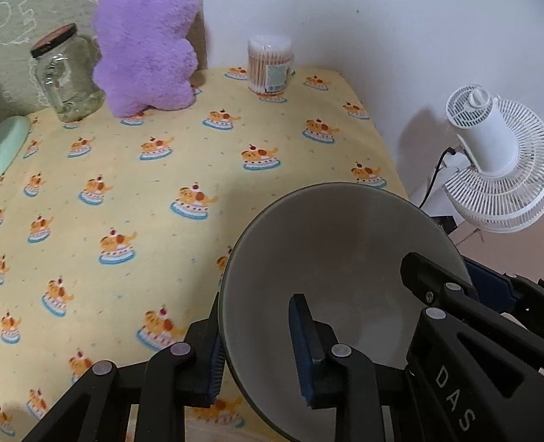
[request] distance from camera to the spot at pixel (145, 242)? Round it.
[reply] 8 in
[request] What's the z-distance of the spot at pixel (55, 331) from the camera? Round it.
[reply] 6 in
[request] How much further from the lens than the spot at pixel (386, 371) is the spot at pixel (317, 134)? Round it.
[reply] 9 in
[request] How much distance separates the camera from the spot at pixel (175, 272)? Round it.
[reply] 8 in
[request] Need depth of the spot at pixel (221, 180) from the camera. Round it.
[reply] 10 in
